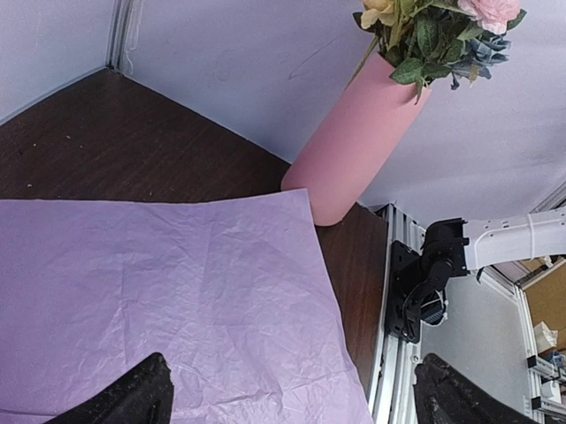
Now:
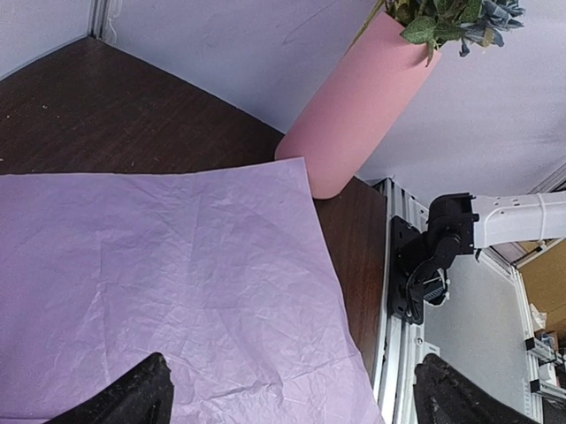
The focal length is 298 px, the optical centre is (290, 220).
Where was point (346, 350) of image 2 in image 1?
[342, 365]
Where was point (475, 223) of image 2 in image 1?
[465, 247]
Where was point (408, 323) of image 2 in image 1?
[404, 342]
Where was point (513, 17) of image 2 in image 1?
[497, 51]
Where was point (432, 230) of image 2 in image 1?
[425, 254]
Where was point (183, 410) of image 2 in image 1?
[192, 413]
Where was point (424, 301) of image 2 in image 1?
[422, 321]
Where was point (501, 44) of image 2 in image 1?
[489, 77]
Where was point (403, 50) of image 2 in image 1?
[395, 89]
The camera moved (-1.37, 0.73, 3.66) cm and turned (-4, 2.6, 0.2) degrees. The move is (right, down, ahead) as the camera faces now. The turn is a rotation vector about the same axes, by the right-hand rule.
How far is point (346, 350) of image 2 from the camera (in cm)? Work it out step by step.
In image 1: (342, 365)
Lens distortion: too large to triangulate
Depth by eye: about 31.2 cm
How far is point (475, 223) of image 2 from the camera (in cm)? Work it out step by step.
In image 1: (465, 247)
Lens distortion: too large to triangulate
Depth by eye: about 33.6 cm
